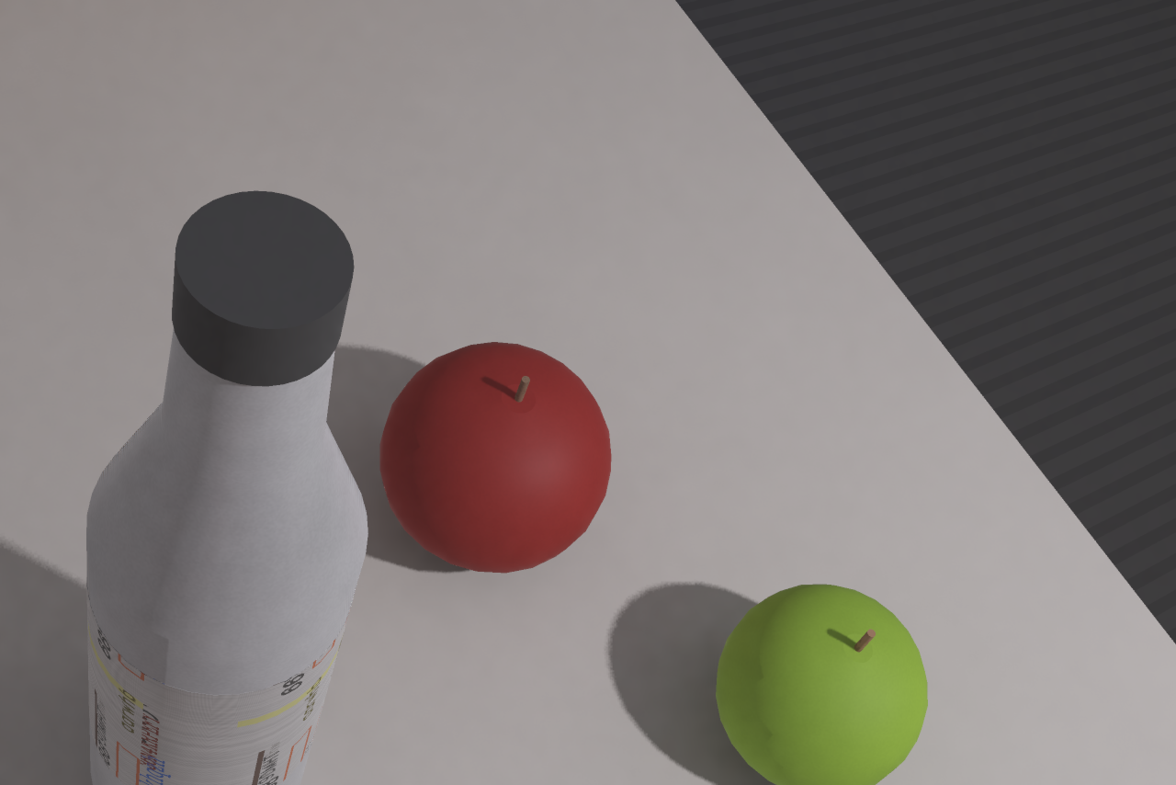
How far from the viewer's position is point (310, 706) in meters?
0.378

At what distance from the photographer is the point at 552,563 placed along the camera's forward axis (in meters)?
0.515

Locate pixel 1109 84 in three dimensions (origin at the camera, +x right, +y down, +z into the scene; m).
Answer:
(0.694, -0.410, 2.075)

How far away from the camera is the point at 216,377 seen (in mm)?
272

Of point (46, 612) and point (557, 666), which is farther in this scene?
point (557, 666)

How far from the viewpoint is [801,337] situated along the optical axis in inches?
23.55

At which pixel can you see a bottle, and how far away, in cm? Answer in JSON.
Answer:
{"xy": [229, 515], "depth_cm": 30.2}

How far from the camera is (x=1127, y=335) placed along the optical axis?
5.951ft

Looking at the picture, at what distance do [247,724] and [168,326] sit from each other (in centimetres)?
20.7

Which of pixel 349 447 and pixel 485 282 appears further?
pixel 485 282

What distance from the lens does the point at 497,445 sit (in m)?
0.458

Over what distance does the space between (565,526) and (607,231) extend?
0.168 meters

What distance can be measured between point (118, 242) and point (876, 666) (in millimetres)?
295

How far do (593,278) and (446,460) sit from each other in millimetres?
151

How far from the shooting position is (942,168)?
1.897 m

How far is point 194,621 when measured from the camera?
318 mm

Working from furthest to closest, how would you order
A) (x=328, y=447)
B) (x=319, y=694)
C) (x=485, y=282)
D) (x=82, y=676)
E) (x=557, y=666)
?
(x=485, y=282) > (x=557, y=666) > (x=82, y=676) > (x=319, y=694) > (x=328, y=447)

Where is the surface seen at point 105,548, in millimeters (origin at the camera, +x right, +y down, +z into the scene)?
(-100, 32, 322)
